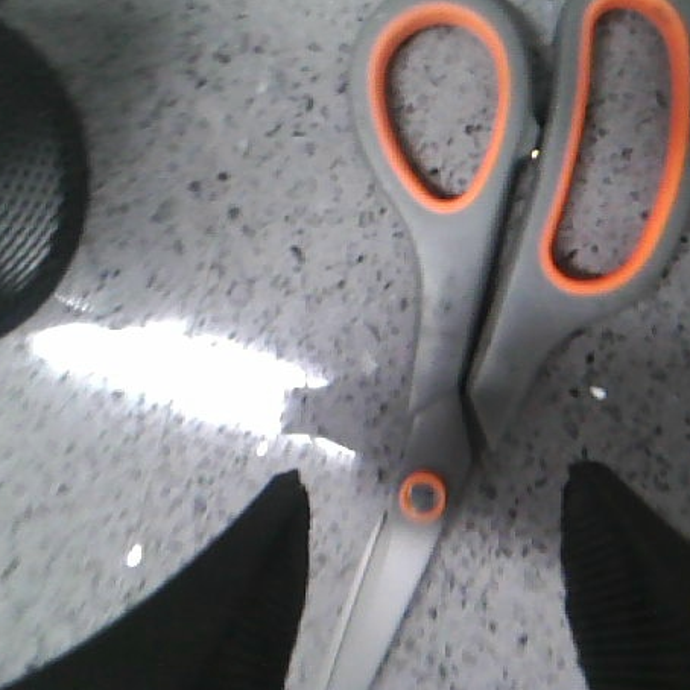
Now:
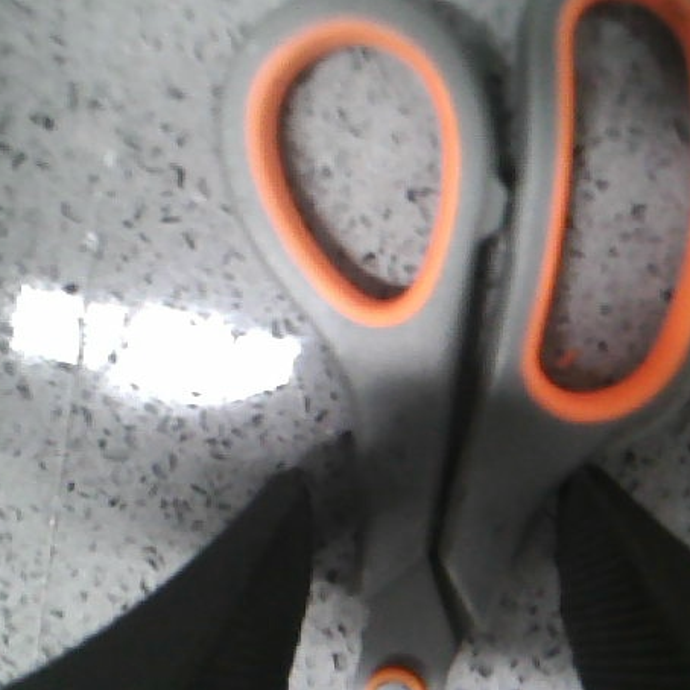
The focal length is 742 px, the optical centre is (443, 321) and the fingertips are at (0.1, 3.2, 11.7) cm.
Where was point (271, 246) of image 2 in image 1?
[371, 151]
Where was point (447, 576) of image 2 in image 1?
[470, 402]
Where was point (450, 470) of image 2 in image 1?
[480, 326]
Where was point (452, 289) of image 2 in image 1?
[493, 192]
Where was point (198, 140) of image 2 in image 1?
[325, 80]
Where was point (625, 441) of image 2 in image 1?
[606, 321]
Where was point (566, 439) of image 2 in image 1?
[563, 308]
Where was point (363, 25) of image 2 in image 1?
[451, 7]
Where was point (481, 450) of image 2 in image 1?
[503, 311]
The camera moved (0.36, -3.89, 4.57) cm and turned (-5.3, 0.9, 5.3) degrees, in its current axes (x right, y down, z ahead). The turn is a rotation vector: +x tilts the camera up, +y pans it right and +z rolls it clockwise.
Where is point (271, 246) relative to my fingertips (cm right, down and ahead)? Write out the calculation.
Same point in image 1: (371, 151)
Lens distortion: small
Corrected for the turn = (371, 151) rotated by (5.3, -0.9, -5.3) degrees = (338, 85)
Parallax in y = 85 − 246 = -161 px
Pixels from centre = 85 − 321 = -236 px
Depth = (focal length × move down − pixels from centre × move ahead) ÷ parallax = (742 × (-3.89) − (-236) × 4.57) ÷ (-161) = (-2886.38 − (-1078.52)) ÷ (-161) = -1807.86 ÷ (-161) = 11.2 cm
Right of the camera = (x − centre x) × depth ÷ focal length = (271 − 443) × 11.2 ÷ 742 = -2.6 cm
Down from the camera = (y − centre y) × depth ÷ focal length = (246 − 321) × 11.2 ÷ 742 = -1.1 cm
From the fingertips = (right, down, depth) − fingertips = (-2.6, -1.1, 11.2) − (0.1, 3.2, 11.7) = (-2.7, -4.3, -0.5) cm
Between the fingers? no
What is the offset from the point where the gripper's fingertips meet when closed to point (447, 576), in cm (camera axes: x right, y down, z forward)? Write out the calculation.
Same point in image 1: (470, 402)
Lens distortion: small
Corrected for the turn = (470, 402) rotated by (5.3, -0.9, -5.3) degrees = (462, 331)
Parallax in y = 331 − 576 = -245 px
Pixels from centre = 331 − 321 = 10 px
Depth = (focal length × move down − pixels from centre × move ahead) ÷ parallax = (742 × (-3.89) − 10 × 4.57) ÷ (-245) = (-2886.38 − 45.7) ÷ (-245) = -2932.08 ÷ (-245) = 12.0 cm
Right of the camera = (x − centre x) × depth ÷ focal length = (447 − 443) × 12.0 ÷ 742 = 0.1 cm
Down from the camera = (y − centre y) × depth ÷ focal length = (576 − 321) × 12.0 ÷ 742 = 4.1 cm
From the fingertips = (right, down, depth) − fingertips = (0.1, 4.1, 12.0) − (0.1, 3.2, 11.7) = (0.0, 0.9, 0.3) cm
Between the fingers? yes
